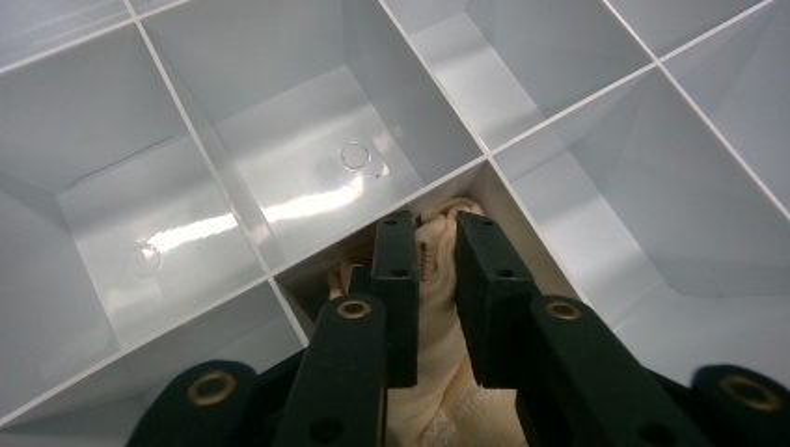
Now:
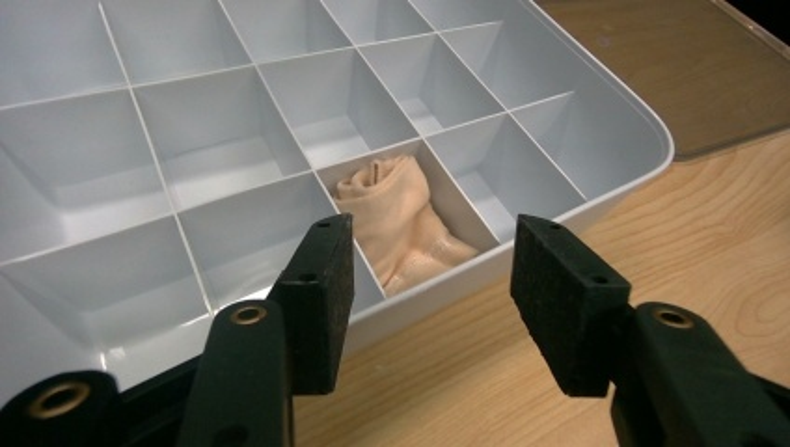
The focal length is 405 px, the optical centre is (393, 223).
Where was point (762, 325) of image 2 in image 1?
out of view
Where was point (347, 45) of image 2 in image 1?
out of view
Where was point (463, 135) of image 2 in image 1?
[563, 123]
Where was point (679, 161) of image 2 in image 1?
out of view
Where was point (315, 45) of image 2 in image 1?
out of view
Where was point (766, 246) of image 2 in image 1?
out of view
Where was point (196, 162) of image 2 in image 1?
[111, 192]
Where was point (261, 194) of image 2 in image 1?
[180, 335]
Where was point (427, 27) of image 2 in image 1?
out of view
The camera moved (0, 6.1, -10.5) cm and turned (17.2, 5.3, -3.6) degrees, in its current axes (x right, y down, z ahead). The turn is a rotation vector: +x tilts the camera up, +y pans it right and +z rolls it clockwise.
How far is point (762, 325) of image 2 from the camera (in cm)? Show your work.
Match in image 1: out of view, so can't triangulate
Estimated depth ≈ 25.8 cm
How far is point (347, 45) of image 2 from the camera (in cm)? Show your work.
Match in image 1: out of view, so can't triangulate
Estimated depth ≈ 24.8 cm
